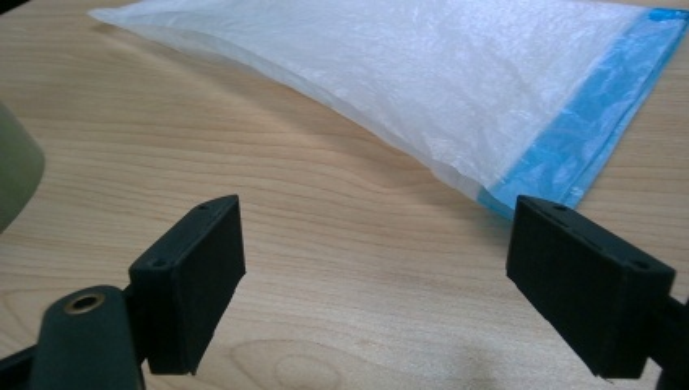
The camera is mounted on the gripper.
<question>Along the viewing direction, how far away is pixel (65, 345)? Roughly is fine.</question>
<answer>2 in</answer>
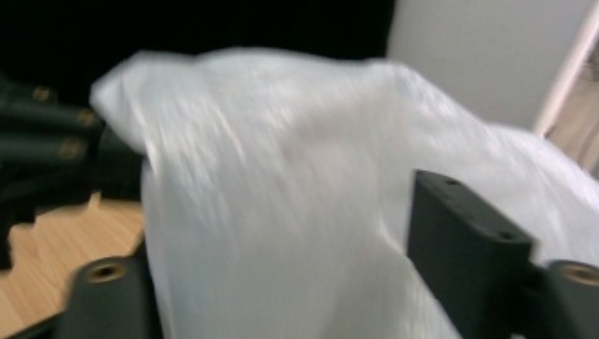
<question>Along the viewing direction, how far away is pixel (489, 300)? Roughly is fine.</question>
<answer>3 in</answer>
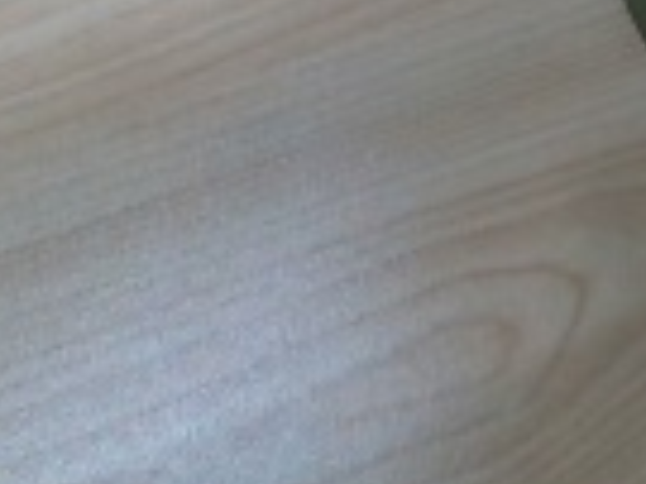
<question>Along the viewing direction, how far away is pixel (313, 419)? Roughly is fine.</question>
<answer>6 in</answer>
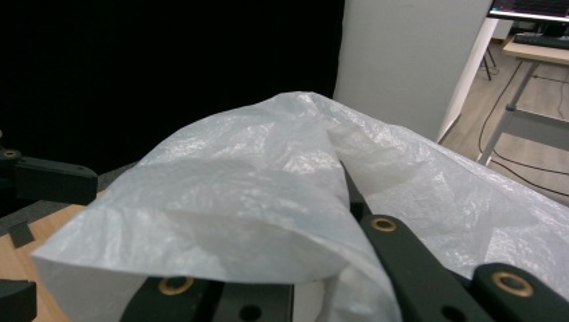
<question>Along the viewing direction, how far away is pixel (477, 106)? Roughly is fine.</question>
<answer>101 in</answer>
